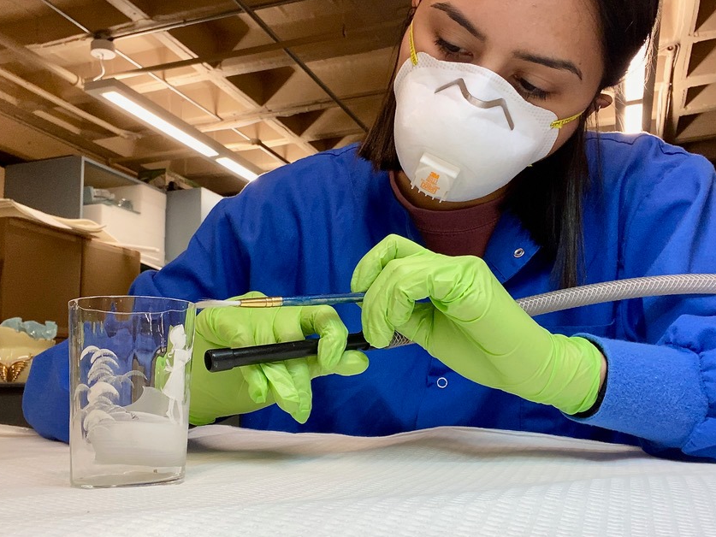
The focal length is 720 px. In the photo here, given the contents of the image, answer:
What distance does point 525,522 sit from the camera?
42 cm

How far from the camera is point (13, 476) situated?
22.0 inches

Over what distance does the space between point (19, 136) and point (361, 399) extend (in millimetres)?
4804

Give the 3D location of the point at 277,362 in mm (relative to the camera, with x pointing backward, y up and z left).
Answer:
(-737, -99, 84)

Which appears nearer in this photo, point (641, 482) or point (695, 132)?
point (641, 482)

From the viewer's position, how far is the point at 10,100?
4.66m

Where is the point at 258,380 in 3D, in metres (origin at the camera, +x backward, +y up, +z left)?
(-0.72, -0.11, 0.10)

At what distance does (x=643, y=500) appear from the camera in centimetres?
50

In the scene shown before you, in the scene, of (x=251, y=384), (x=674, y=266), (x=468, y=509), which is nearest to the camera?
(x=468, y=509)

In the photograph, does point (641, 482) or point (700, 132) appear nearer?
point (641, 482)

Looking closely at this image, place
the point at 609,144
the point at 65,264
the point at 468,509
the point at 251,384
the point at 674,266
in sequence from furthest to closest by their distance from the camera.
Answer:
the point at 65,264 → the point at 609,144 → the point at 674,266 → the point at 251,384 → the point at 468,509

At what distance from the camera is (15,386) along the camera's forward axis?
4.90 feet

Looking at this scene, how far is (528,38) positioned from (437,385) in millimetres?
479

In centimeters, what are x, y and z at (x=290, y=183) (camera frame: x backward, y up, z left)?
(-118, 14, 11)

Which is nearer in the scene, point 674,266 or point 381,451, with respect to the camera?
point 381,451

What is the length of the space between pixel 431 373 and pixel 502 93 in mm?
398

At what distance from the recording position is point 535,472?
62 cm

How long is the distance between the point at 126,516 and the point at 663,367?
0.58 metres

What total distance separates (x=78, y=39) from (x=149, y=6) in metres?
0.55

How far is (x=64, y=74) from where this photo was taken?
14.0ft

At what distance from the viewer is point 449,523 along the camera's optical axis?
0.41 m

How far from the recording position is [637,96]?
11.9ft

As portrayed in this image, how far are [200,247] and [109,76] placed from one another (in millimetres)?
3524
